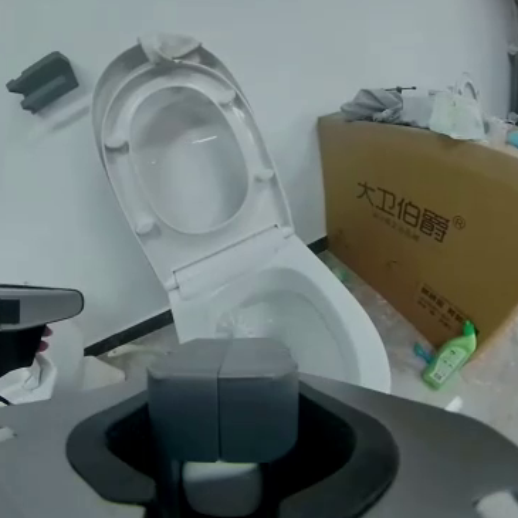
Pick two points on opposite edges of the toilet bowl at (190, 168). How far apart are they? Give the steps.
Physical span: about 37.2 cm
Edge pixels: (158, 275), (285, 203)
Apparent span = sqrt((285 - 158)^2 + (275 - 203)^2) = 146 px
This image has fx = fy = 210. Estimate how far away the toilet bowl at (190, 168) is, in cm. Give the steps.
Depth = focal length * physical span / apparent span = 210 * 37.2 / 146 = 53.5 cm
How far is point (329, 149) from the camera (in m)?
0.718
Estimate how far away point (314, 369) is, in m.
0.513
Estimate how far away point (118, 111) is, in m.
0.349
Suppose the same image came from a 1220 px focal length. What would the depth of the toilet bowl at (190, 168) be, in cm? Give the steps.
Depth = focal length * physical span / apparent span = 1220 * 37.2 / 146 = 310.8 cm
